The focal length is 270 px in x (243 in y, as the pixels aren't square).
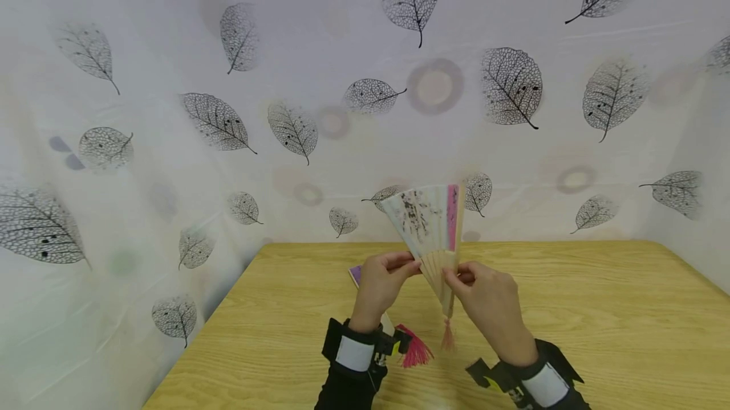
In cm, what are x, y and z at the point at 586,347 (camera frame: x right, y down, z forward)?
(35.4, 25.4, 43.1)

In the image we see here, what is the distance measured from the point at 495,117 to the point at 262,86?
447 mm

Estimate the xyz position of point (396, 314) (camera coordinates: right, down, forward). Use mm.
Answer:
(61, 241, 532)

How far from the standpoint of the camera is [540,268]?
59.2 centimetres

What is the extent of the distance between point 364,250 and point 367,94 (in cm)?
42.4

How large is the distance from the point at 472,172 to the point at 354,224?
32.1 cm

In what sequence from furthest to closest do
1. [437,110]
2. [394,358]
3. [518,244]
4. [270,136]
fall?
[518,244] → [270,136] → [437,110] → [394,358]

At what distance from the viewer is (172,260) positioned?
51.7 centimetres

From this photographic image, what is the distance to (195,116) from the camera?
547 millimetres

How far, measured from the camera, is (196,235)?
613 mm

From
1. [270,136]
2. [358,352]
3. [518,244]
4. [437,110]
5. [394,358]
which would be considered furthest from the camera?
[518,244]

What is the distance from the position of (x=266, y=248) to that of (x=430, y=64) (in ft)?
2.12

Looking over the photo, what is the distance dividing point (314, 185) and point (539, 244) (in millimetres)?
569

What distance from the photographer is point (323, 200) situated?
677mm

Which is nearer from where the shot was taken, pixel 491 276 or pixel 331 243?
pixel 491 276

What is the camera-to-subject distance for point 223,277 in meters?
0.68

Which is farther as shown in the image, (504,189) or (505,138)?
(504,189)

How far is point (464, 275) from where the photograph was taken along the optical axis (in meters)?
0.38

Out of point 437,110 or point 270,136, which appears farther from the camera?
point 270,136

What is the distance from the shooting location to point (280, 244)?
0.78 m

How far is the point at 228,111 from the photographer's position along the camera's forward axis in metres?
0.57

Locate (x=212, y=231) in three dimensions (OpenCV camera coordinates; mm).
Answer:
(-370, 72, 648)

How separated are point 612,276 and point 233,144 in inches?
33.83
